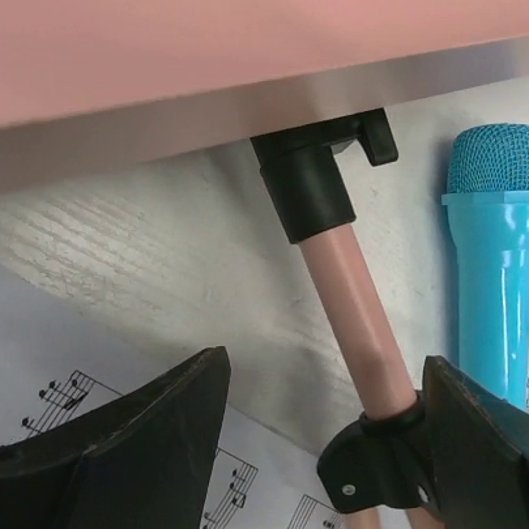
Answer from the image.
Suppose the blue microphone at (495, 201) and the pink pole at (338, 272) swapped positions. From the camera's view, which side of the pink pole at (338, 272) would the blue microphone at (495, 201) sit on, left or right?
left

If the frame were rotated by one half-turn, where would the blue microphone at (495, 201) sit relative to the pink pole at (338, 272), left or right?
left

